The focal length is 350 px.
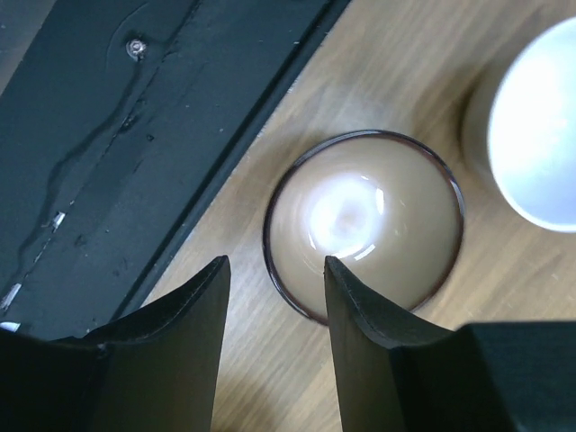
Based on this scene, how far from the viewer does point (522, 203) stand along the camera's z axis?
214 millimetres

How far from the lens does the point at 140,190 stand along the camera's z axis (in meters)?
0.227

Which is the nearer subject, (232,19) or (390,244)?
(232,19)

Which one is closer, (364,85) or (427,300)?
(427,300)

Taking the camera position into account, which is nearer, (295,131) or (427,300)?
(427,300)

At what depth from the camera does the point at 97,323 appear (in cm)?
24.3

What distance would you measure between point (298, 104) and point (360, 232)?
3.80 inches

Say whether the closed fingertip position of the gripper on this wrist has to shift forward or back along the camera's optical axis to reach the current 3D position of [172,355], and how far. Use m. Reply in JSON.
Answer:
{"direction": "back", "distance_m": 0.071}

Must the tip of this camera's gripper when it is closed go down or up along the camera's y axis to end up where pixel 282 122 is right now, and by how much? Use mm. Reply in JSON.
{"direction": "up", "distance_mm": 81}

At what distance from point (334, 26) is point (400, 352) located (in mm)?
222

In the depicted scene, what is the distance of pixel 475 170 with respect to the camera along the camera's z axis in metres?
0.226

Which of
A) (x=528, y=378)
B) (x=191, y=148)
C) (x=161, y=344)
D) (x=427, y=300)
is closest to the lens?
(x=528, y=378)

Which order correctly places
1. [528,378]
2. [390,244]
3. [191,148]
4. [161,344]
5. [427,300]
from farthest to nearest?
[390,244] > [191,148] > [427,300] > [161,344] > [528,378]

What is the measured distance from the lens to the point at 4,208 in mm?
219

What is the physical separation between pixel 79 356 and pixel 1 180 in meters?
0.231

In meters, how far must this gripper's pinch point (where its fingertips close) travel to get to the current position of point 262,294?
0.110

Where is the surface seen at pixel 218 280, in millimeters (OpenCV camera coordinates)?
(-26, 22, 126)

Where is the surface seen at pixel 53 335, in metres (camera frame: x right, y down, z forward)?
(-0.164, 0.081, 0.241)

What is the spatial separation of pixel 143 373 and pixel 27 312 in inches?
9.08

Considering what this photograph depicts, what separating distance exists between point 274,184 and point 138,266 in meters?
0.108

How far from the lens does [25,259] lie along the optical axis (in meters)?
0.227

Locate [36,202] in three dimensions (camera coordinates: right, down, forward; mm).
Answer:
(-160, -9, 220)

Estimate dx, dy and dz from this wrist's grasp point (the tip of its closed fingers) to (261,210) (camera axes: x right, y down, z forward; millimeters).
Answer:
(-14, -25, 90)

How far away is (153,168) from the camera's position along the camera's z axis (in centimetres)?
22.5

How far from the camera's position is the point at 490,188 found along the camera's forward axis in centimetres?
21.5

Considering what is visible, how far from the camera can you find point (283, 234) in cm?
24.1

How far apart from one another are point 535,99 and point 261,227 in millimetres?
200
